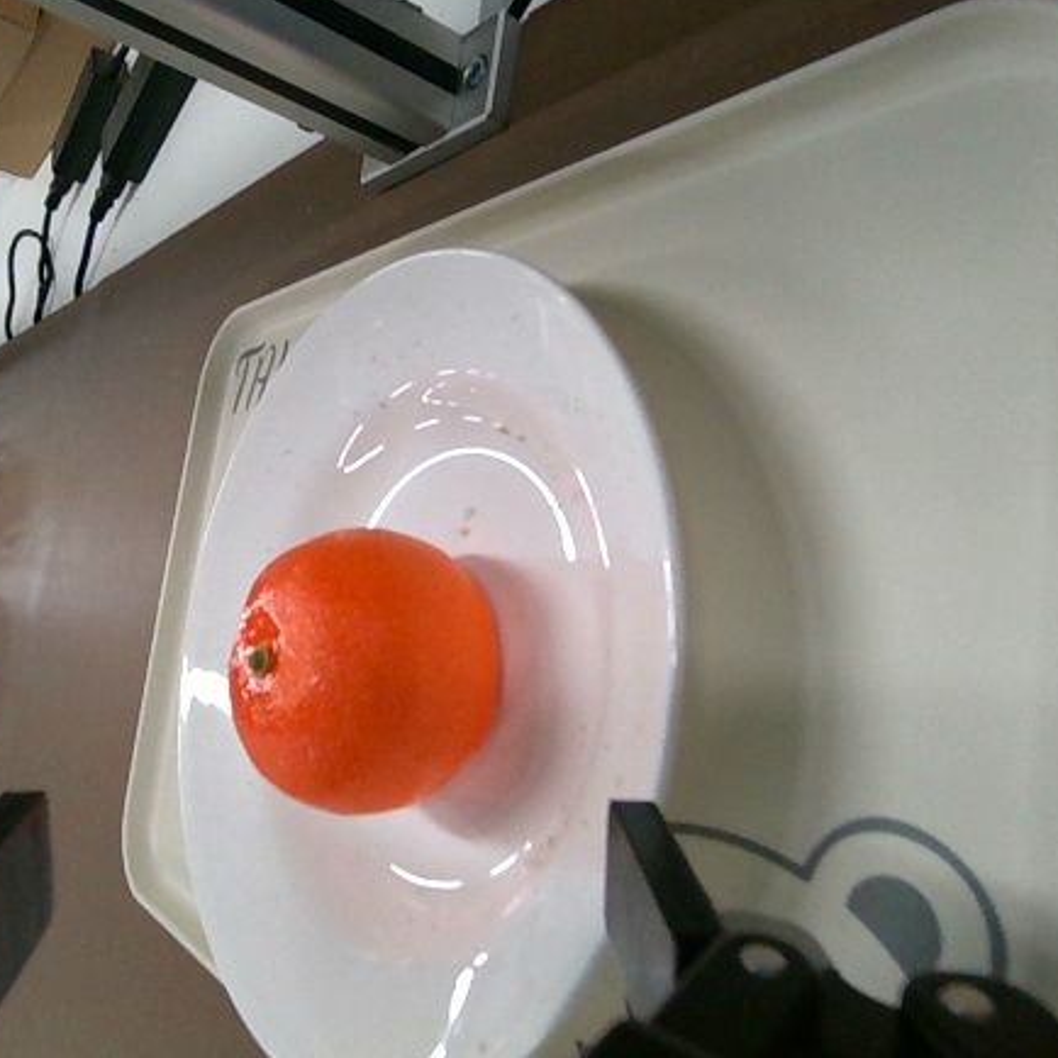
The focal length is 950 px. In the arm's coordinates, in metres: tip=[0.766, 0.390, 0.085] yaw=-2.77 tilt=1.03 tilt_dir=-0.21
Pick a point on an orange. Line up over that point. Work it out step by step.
Orange: at (369, 644)
Spot straight below the gripper: (660, 820)
Error right in the image ~ -0.038 m
Error up in the image ~ 0.041 m
Image right, in the arm's axes = (cos(yaw), sin(yaw)) = (cos(-2.77), sin(-2.77)) = (-0.932, -0.363)
Image up, in the arm's axes = (-sin(yaw), cos(yaw)) = (0.363, -0.932)
Move = error right * image right + error up * image up = -0.038 * (-0.932, -0.363) + 0.041 * (0.363, -0.932) = (0.050, -0.024) m
New position = tip + move = (0.766, 0.390) + (0.050, -0.024) = (0.816, 0.366) m
Distance to move = sqrt(0.050**2 + (-0.024)**2) = 0.055 m
Lined up before moving (within 0.02 m)? 0.055 >= 0.02, so no
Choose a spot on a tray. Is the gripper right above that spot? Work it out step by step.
Tray: at (861, 276)
Spot straight below the gripper: (660, 820)
Error right in the image ~ 0.068 m
Error up in the image ~ 0.106 m
Image right, in the arm's axes = (cos(yaw), sin(yaw)) = (cos(-2.77), sin(-2.77)) = (-0.932, -0.363)
Image up, in the arm's axes = (-sin(yaw), cos(yaw)) = (0.363, -0.932)
Move = error right * image right + error up * image up = 0.068 * (-0.932, -0.363) + 0.106 * (0.363, -0.932) = (-0.025, -0.123) m
New position = tip + move = (0.766, 0.390) + (-0.025, -0.123) = (0.741, 0.267) m
Distance to move = sqrt((-0.025)**2 + (-0.123)**2) = 0.126 m
Lined up (within 0.02 m)? 0.126 >= 0.02, so no
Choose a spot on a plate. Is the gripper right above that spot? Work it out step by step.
Plate: at (454, 410)
Spot straight below the gripper: (660, 820)
Error right in the image ~ -0.058 m
Error up in the image ~ 0.122 m
Image right, in the arm's axes = (cos(yaw), sin(yaw)) = (cos(-2.77), sin(-2.77)) = (-0.932, -0.363)
Image up, in the arm's axes = (-sin(yaw), cos(yaw)) = (0.363, -0.932)
Move = error right * image right + error up * image up = -0.058 * (-0.932, -0.363) + 0.122 * (0.363, -0.932) = (0.098, -0.093) m
New position = tip + move = (0.766, 0.390) + (0.098, -0.093) = (0.864, 0.297) m
Distance to move = sqrt(0.098**2 + (-0.093)**2) = 0.135 m
Lined up (within 0.02 m)? 0.135 >= 0.02, so no
